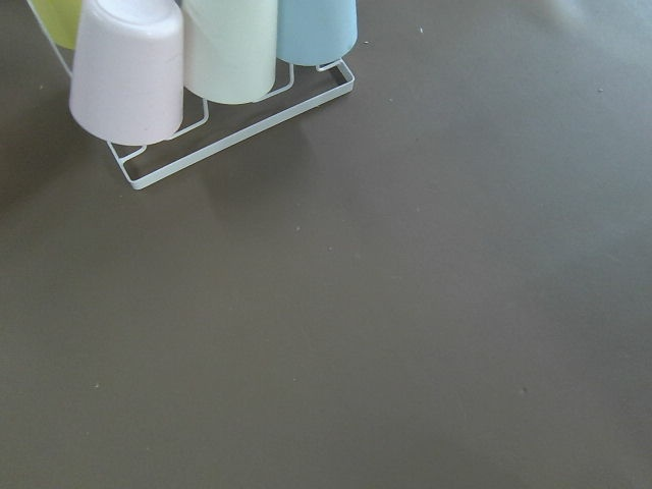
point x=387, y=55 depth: 48.6 cm.
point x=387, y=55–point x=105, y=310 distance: 36.0 cm.
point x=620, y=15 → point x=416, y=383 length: 48.2 cm.
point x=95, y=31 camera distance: 27.5 cm.
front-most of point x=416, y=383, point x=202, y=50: Point x=202, y=50.
